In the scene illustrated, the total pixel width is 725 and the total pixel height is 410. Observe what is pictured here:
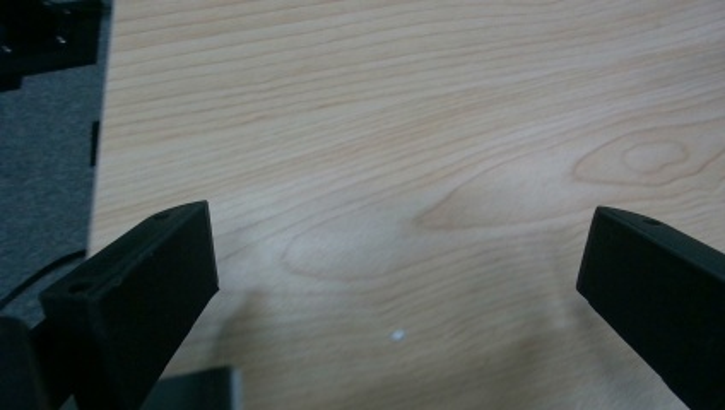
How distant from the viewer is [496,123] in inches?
5.39

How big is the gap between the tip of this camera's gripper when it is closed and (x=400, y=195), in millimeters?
14

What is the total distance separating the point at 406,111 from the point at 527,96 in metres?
0.048

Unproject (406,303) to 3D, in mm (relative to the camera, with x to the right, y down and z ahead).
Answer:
(12, 28, 105)

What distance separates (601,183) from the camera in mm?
124

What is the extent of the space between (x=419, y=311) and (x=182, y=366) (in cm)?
6.5

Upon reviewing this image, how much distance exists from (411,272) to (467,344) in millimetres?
25

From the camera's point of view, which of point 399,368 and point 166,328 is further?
point 399,368

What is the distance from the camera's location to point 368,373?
0.316ft

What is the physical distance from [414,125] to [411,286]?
0.199 ft

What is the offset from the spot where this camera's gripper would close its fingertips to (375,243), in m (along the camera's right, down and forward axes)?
(-0.006, 0.004, 0.001)

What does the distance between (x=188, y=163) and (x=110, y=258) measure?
0.072 m

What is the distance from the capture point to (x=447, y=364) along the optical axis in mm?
97

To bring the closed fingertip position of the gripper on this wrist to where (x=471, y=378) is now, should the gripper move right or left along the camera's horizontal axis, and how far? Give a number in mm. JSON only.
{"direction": "right", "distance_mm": 18}

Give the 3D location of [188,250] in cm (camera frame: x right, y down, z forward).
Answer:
(-3.7, 0.9, 7.8)

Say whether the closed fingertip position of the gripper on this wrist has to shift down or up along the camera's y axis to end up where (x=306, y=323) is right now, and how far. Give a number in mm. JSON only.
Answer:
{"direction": "down", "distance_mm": 25}

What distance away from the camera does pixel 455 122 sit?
0.138 m

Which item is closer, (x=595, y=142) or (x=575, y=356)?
(x=575, y=356)

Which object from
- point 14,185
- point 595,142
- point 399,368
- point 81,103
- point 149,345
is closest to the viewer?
point 149,345

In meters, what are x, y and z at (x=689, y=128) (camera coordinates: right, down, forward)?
(0.120, -0.028, 0.135)

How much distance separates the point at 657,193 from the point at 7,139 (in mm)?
1399

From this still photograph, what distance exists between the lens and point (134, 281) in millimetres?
62

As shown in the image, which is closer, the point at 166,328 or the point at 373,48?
the point at 166,328

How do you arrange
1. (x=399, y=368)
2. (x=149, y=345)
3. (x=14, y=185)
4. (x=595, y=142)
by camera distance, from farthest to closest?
(x=14, y=185) → (x=595, y=142) → (x=399, y=368) → (x=149, y=345)

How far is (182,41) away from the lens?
161 mm

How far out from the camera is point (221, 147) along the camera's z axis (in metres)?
0.133

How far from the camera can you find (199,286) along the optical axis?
0.269ft
